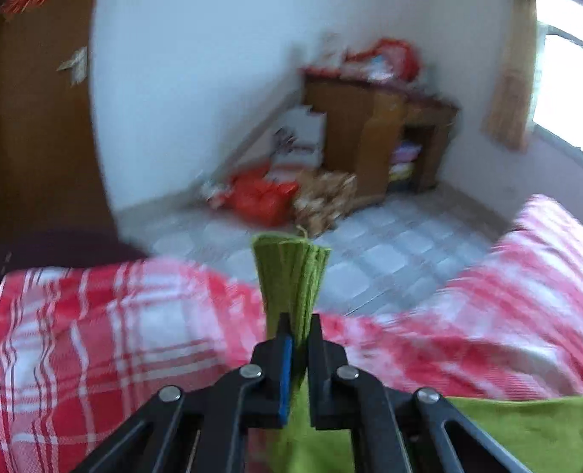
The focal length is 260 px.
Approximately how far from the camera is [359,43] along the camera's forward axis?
1.427 metres

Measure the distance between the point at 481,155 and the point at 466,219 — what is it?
532 mm

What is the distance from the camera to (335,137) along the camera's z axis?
1.354 metres

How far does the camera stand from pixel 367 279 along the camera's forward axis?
106.5 centimetres

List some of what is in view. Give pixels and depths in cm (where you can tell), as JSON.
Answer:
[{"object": "red bag", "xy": [263, 195], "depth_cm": 129.4}, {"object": "tiled floor", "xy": [371, 255], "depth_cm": 119.2}, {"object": "brown door", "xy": [29, 135]}]

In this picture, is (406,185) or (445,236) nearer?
(445,236)

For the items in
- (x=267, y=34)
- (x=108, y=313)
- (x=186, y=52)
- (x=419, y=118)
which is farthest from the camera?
(x=419, y=118)

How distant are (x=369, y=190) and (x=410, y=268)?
20.92 inches

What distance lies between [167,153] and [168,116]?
0.673 ft

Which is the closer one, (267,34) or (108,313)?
(108,313)

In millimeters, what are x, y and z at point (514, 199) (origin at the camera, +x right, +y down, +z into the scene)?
(1672, -314, 1413)

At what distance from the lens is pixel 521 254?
0.310m

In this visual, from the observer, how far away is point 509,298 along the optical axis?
0.229 m

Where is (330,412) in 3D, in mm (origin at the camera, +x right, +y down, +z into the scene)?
(10, 47, 58)

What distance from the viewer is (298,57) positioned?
1.302m

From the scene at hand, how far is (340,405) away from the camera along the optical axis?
0.061 metres

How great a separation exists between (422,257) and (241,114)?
1241mm

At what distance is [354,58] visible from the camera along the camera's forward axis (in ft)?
4.572
